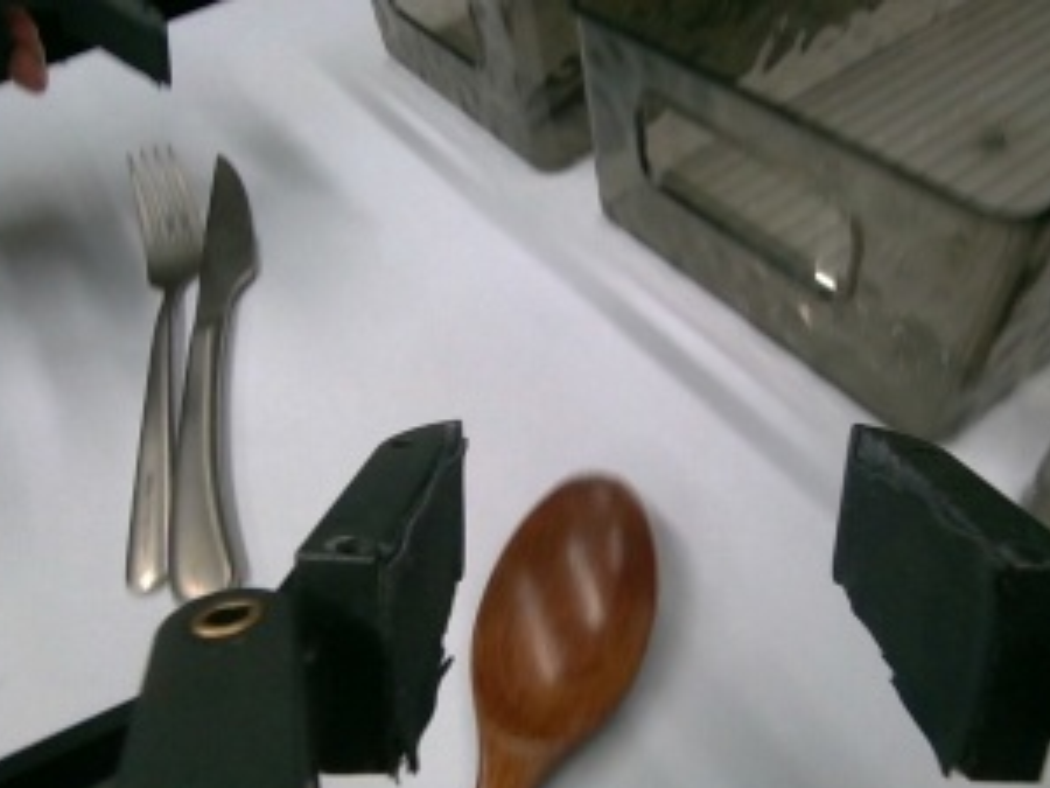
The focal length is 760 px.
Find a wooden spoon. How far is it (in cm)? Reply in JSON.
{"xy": [565, 621], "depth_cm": 17.3}
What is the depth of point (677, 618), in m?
0.185
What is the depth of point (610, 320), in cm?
25.0
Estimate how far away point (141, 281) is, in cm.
29.9
